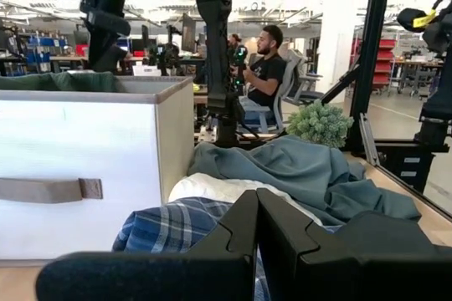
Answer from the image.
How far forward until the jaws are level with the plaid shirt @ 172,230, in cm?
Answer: Close to 5.6 cm.
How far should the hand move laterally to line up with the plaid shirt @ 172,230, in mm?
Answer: Approximately 51 mm to the left.
